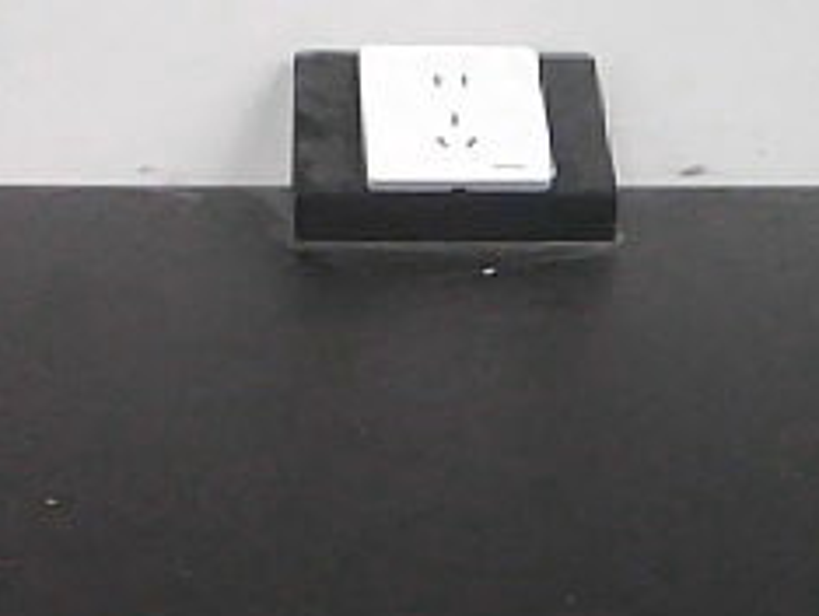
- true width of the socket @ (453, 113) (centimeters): 8.3
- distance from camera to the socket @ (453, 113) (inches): 30.9
